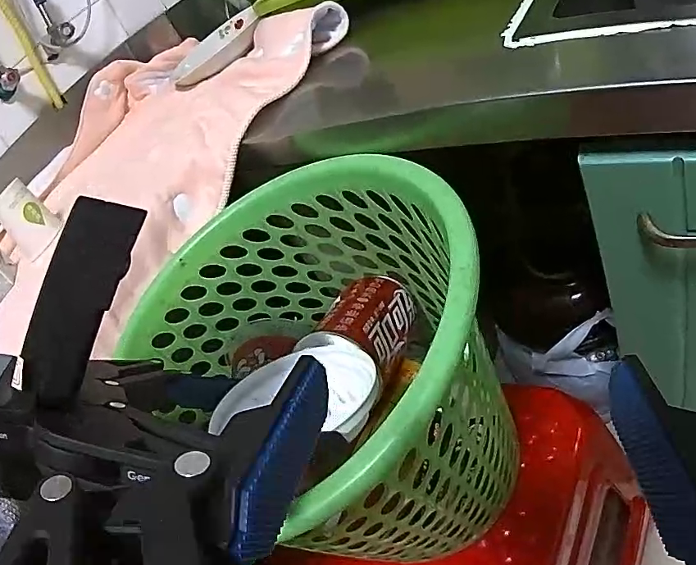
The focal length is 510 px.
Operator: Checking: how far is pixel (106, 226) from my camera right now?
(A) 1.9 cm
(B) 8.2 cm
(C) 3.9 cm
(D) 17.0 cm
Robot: (D) 17.0 cm
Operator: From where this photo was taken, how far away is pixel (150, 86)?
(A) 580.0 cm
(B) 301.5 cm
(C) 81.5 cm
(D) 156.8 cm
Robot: (C) 81.5 cm
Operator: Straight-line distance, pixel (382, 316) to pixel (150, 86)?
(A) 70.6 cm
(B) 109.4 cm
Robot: (A) 70.6 cm
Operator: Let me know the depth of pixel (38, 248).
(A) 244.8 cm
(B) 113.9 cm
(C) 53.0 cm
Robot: (C) 53.0 cm
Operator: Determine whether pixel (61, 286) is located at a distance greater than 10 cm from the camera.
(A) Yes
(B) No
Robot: (A) Yes
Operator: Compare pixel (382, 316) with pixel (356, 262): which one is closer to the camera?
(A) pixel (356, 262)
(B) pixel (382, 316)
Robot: (B) pixel (382, 316)
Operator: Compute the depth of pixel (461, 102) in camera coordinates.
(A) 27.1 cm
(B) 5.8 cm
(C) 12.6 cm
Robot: (A) 27.1 cm
